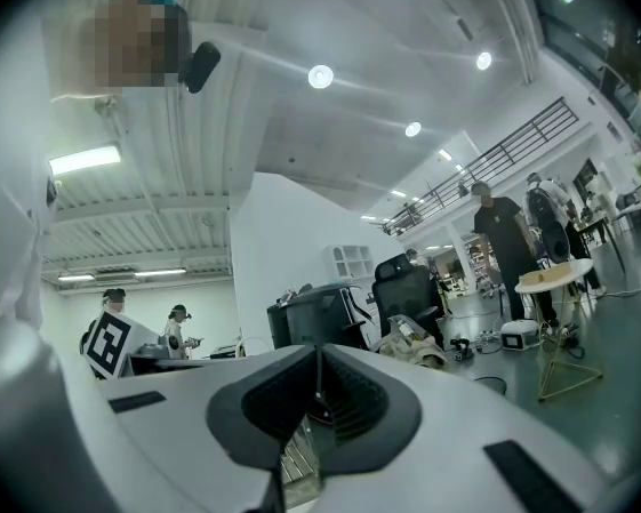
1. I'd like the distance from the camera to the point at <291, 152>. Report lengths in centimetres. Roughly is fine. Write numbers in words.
five hundred centimetres
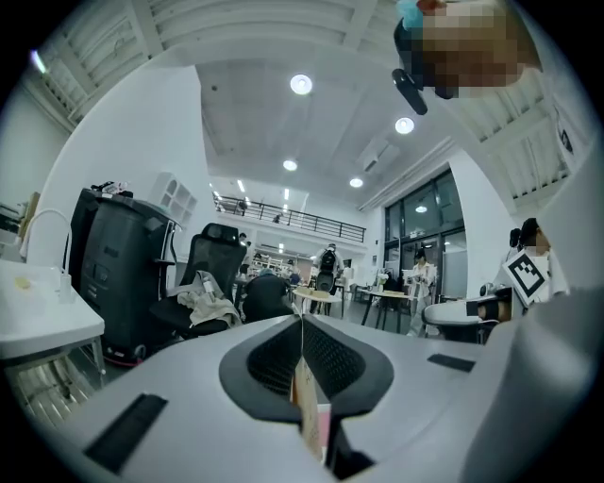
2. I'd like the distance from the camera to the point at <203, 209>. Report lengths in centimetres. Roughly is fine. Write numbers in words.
two hundred ninety-six centimetres
